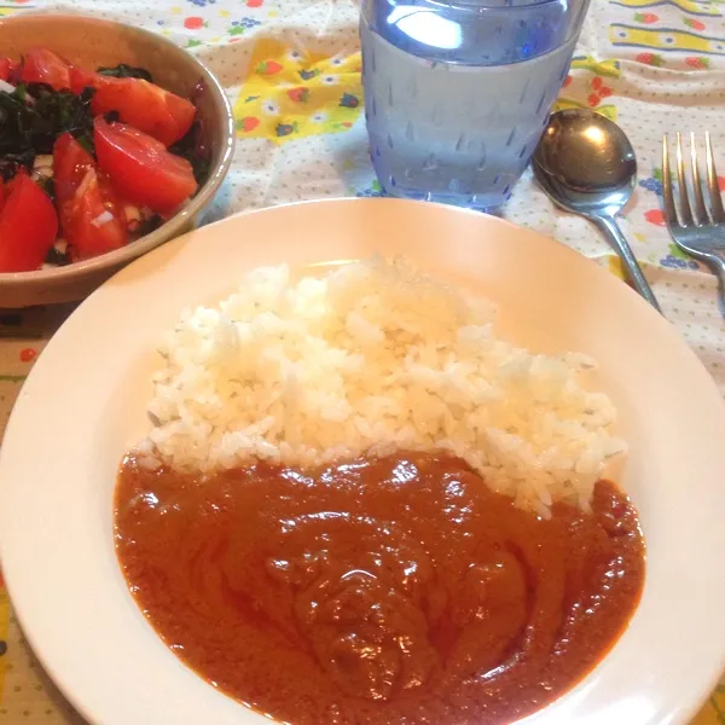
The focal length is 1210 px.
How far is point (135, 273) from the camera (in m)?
0.445
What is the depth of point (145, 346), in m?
0.440
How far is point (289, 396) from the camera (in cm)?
43.1
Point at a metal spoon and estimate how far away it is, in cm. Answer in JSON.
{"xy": [590, 177], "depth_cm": 52.9}
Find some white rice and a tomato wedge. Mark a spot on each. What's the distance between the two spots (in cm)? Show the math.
White rice: pixel (372, 383), depth ≈ 44.4 cm
Tomato wedge: pixel (86, 202), depth ≈ 44.9 cm
Difference across the image ≈ 12.6 cm
Depth difference = 44.9 - 44.4 = 0.5 cm
Straight-line distance = sqrt(difference across the image^2 + depth difference^2) = sqrt(12.6^2 + 0.5^2) = 12.6 cm
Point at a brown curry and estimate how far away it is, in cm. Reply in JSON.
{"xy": [377, 587], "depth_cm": 38.3}
